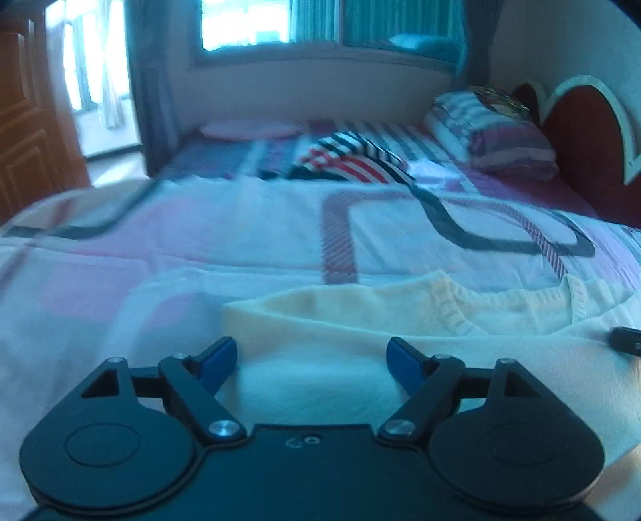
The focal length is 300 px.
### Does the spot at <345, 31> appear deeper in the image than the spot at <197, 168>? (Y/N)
Y

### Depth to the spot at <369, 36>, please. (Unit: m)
1.51 m

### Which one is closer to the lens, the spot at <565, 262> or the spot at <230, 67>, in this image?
the spot at <565, 262>

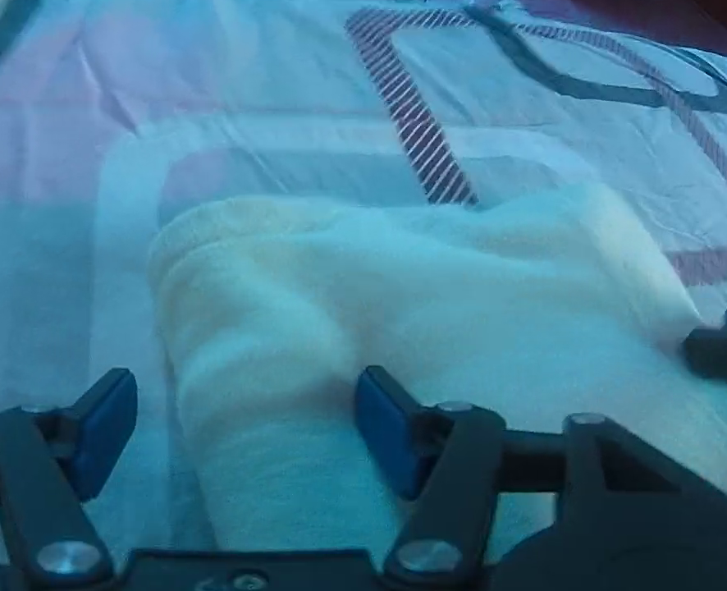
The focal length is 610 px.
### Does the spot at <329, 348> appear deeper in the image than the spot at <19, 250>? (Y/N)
N

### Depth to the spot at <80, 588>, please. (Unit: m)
0.06 m

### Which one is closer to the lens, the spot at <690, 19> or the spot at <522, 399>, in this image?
the spot at <522, 399>

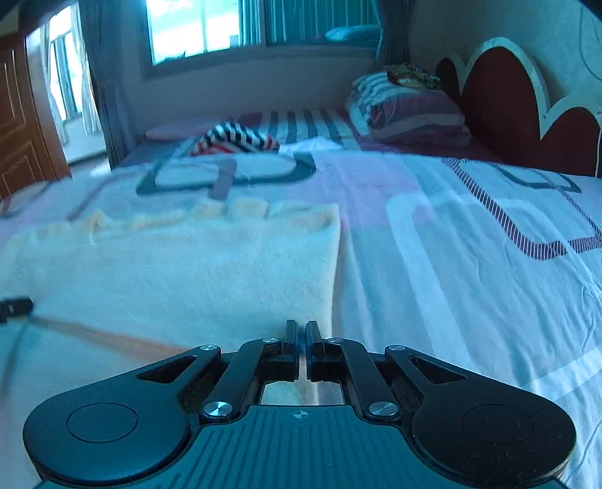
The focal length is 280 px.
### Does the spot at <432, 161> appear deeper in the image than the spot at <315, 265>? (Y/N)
Y

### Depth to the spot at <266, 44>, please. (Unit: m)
1.41 m

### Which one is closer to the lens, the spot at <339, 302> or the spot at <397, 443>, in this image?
the spot at <397, 443>

